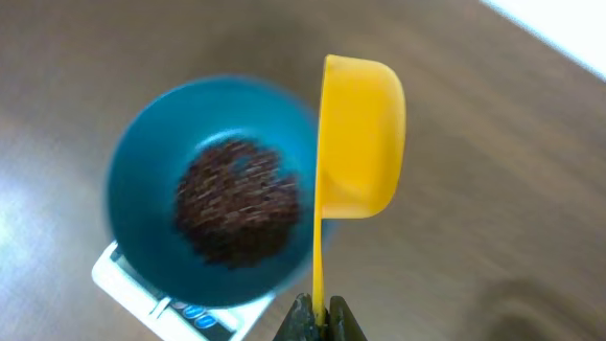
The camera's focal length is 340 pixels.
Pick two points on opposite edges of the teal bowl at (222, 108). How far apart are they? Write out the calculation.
True size ≈ 16.6 cm
Edges: (205, 305), (216, 77)
Size in the image = √((216 - 205)² + (305 - 77)²) = 228 px
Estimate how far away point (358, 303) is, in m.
0.33
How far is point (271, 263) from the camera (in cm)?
29.2
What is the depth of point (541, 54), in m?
0.37
